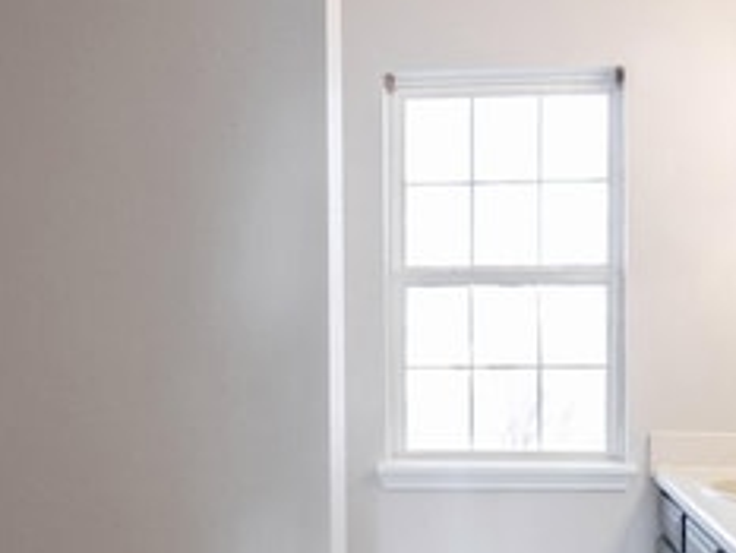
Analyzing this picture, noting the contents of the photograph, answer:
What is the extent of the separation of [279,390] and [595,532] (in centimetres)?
139

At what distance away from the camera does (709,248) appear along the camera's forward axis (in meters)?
2.45

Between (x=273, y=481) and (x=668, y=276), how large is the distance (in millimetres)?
1550

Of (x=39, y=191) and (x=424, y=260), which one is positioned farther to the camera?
(x=424, y=260)

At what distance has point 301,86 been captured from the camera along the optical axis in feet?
5.49

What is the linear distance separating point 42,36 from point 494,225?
1.51 m

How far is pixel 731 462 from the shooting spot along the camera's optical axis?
7.70 ft

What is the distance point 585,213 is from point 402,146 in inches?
27.2

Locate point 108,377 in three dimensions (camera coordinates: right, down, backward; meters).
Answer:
(-0.54, 0.23, -1.70)

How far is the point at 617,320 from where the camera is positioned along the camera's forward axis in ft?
8.41

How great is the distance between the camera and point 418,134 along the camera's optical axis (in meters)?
2.77

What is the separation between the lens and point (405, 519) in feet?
8.38

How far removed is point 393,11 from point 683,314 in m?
1.43

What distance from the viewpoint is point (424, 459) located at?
2.64 metres

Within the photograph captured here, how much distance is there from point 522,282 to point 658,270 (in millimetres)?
467

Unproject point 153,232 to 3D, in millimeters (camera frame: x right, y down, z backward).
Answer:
(-443, -79, -1709)

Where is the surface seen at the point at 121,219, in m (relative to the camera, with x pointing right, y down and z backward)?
(-0.51, -0.11, -1.72)

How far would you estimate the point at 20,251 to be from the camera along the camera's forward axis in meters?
1.75

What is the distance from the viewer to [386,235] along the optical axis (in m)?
2.70

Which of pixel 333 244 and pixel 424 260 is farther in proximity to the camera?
pixel 424 260
